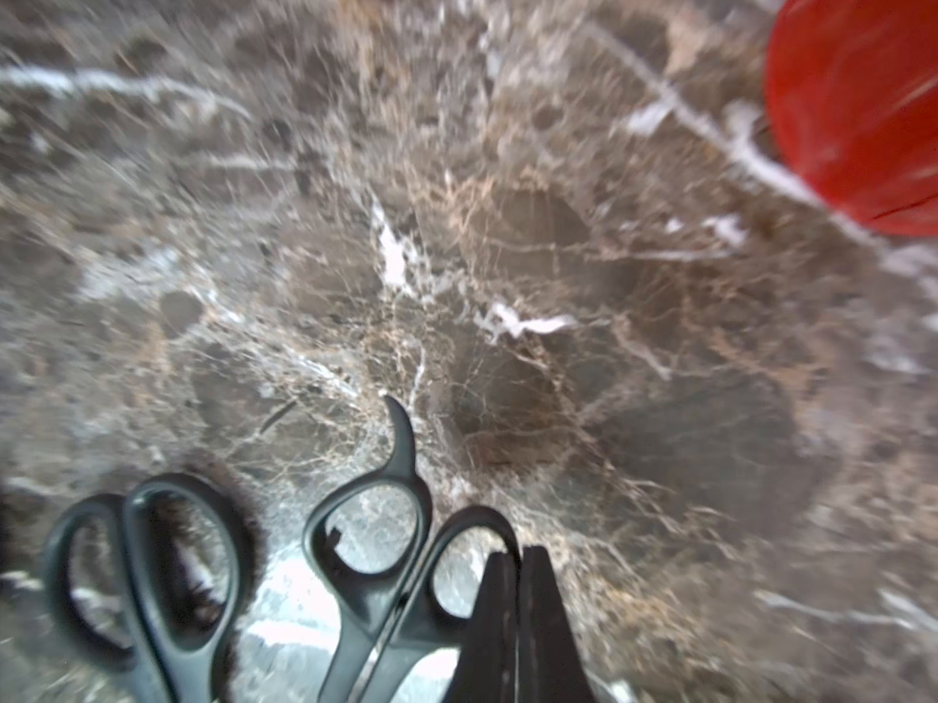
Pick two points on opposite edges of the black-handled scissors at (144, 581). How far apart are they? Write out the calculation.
Real size ≈ 7.1 cm
Edge pixels: (44, 550), (239, 612)
Size in pixels = sqrt((239 - 44)^2 + (612 - 550)^2) = 205 px
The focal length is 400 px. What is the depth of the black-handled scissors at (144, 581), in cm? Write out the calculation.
Depth = focal length * real size / size in pixels = 400 * 7.1 / 205 = 13.9 cm
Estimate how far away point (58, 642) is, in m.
0.148
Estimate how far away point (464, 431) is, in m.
0.135
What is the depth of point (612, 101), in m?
0.130
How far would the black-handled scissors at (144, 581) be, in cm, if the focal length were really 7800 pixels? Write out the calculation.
Depth = focal length * real size / size in pixels = 7800 * 7.1 / 205 = 270.1 cm
